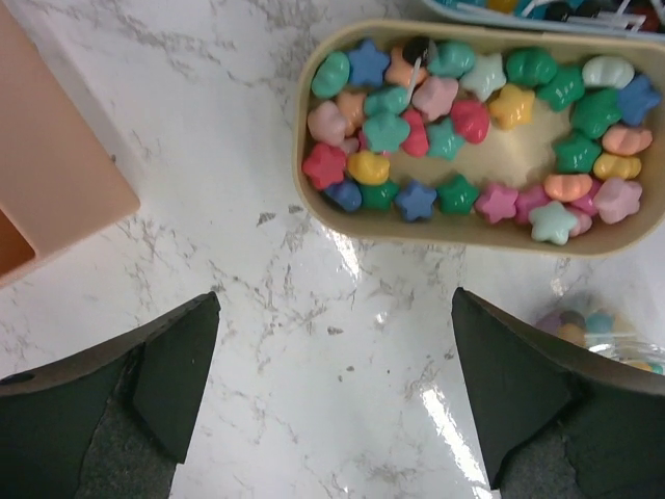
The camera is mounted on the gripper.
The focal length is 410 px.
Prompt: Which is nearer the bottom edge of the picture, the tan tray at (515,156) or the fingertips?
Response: The fingertips.

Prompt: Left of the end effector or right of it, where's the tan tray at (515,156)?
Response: right

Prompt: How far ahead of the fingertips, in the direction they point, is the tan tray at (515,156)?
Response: Approximately 4.2 inches.

